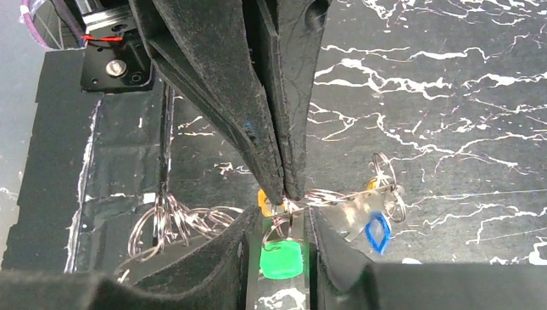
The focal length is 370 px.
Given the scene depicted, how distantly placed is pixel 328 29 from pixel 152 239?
284 millimetres

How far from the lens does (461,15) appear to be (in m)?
0.418

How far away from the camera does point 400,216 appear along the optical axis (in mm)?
314

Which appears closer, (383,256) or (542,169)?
(383,256)

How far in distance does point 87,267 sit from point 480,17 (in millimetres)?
479

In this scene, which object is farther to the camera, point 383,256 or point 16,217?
point 16,217

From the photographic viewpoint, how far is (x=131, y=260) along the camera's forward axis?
30.5 centimetres

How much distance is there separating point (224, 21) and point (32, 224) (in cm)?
31.2

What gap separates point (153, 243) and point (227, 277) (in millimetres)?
254

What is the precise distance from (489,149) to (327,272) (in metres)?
0.331

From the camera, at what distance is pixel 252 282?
0.121 m

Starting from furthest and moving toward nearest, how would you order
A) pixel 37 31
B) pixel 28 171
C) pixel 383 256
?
pixel 37 31 > pixel 28 171 > pixel 383 256

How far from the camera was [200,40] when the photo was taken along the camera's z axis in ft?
0.301

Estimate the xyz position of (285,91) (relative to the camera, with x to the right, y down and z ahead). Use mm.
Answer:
(4, -20, 116)

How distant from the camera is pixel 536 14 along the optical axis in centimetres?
41.7

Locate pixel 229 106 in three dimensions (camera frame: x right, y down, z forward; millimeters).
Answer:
(-13, -14, 111)

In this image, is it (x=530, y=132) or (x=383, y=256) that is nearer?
(x=383, y=256)

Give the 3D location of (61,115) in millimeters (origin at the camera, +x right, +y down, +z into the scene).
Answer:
(-203, -37, 369)

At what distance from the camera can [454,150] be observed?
1.118ft

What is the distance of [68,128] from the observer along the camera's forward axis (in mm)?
362

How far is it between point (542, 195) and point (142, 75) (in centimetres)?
40.2

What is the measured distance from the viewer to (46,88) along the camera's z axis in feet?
1.258

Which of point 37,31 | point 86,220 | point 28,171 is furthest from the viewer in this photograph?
point 37,31
